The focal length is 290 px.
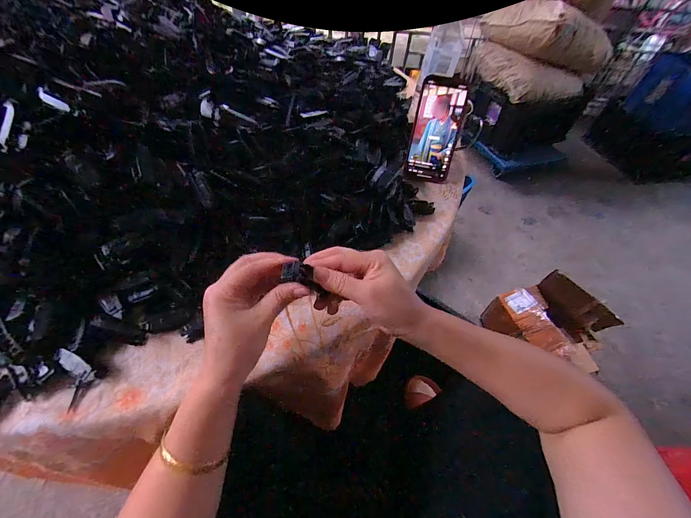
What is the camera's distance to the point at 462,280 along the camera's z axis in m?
1.27

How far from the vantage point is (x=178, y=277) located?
1.077ft

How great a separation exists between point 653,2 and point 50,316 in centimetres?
222.3

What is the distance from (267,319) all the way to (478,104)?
1.57m

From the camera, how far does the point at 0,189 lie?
0.946 feet

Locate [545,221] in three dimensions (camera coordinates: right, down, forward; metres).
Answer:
(0.911, -0.169, 1.334)

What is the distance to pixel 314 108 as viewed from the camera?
0.45 meters

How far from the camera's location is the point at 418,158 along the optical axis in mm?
498

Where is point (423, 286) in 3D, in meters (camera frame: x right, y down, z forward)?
(0.345, 0.122, 1.299)

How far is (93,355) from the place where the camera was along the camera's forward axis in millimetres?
291

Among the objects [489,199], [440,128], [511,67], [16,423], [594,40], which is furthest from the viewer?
[489,199]

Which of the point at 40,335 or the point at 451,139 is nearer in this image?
the point at 40,335

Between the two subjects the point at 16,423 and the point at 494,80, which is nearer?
the point at 16,423

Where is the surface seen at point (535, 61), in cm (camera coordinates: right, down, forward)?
(74.4, -77.4, 115.1)

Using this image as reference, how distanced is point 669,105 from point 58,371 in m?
1.69

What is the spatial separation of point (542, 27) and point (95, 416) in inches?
62.45

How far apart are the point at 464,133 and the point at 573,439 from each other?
60.24 inches

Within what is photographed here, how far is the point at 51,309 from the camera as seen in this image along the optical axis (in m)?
0.29

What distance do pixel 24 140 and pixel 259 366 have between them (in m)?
0.33

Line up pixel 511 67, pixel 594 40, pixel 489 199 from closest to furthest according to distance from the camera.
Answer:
pixel 594 40
pixel 511 67
pixel 489 199

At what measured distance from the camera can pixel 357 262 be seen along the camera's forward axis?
276 mm

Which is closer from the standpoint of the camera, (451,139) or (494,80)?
(451,139)

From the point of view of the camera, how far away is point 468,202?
146.0 cm
